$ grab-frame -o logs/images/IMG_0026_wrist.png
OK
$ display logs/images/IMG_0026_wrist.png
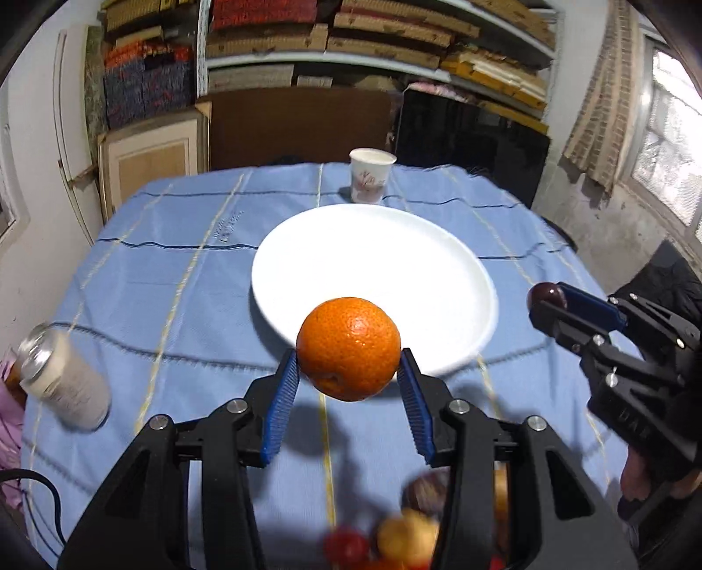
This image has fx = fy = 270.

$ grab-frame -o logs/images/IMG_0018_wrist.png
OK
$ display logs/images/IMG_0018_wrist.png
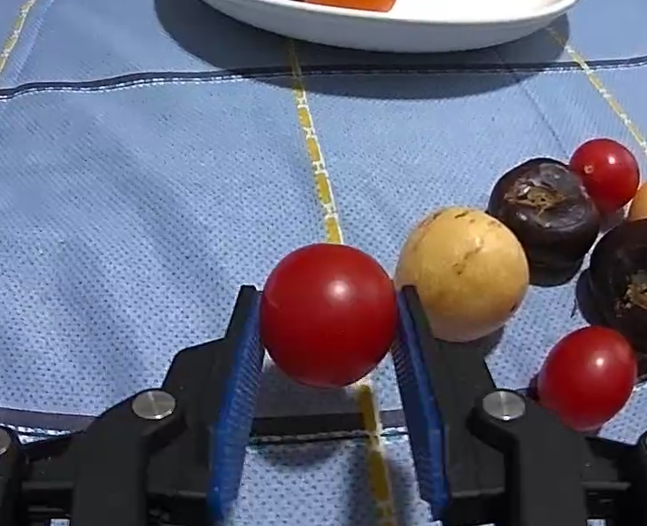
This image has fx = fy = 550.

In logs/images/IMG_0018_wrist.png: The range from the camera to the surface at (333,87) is 0.23 m.
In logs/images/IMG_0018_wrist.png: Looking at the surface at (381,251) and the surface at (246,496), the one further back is the surface at (381,251).
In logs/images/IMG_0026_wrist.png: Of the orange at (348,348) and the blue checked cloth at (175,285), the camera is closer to the orange.
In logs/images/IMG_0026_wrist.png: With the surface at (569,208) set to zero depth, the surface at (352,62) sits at -0.26 m.
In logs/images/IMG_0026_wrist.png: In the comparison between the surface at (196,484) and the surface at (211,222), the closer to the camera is the surface at (196,484).
